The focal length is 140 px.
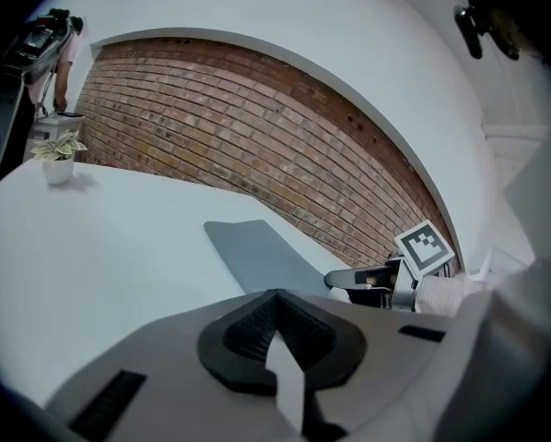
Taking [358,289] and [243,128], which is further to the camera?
[243,128]

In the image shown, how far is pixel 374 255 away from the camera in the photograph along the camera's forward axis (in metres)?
0.875

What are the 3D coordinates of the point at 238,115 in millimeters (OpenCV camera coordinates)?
(-179, -508, 559)

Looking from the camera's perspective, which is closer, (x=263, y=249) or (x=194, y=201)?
(x=263, y=249)

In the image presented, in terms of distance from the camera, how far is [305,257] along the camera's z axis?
1.154 feet

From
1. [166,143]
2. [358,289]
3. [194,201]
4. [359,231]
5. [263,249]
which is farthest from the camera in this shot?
[359,231]

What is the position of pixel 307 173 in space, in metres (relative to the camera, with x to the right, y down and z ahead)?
(0.162, -0.238, 0.673)

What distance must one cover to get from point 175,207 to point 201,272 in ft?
0.559

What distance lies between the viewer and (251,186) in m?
0.676

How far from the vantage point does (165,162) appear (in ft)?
1.959

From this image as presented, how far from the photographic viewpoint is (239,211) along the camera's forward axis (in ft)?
1.337

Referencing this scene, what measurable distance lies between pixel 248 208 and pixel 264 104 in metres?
0.522

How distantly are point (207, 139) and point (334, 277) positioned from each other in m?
0.755

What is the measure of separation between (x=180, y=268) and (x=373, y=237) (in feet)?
3.393

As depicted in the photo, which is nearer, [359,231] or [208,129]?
[208,129]

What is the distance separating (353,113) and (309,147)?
12.97 inches

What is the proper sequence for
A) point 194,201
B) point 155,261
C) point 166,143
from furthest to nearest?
point 166,143 > point 194,201 > point 155,261

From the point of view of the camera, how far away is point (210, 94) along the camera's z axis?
507 millimetres

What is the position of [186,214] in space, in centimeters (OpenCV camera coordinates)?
(-17.5, -1.2, 24.6)

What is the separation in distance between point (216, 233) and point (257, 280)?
4.53 inches

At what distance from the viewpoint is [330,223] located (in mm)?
770

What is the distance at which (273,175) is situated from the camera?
66.7 cm

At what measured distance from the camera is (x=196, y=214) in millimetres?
267
